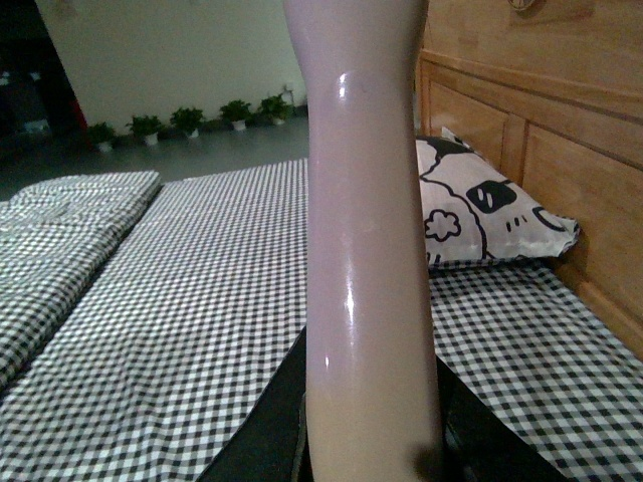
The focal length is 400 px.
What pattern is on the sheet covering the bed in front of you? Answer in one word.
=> Checkered
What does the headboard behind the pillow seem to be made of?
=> Wood
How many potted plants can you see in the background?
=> Five potted plants
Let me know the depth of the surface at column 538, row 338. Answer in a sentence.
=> The picture puts the surface at column 538, row 338 at a depth of 62.1 centimetres.
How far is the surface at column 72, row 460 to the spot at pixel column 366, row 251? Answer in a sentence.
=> distance from the surface at column 72, row 460 to the spot at pixel column 366, row 251 is roughly 66.1 centimetres
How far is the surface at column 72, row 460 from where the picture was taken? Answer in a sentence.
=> The depth of the surface at column 72, row 460 is 55.1 centimetres.
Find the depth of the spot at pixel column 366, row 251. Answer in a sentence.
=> The spot at pixel column 366, row 251 appears at a camera distance of 7.9 centimetres.
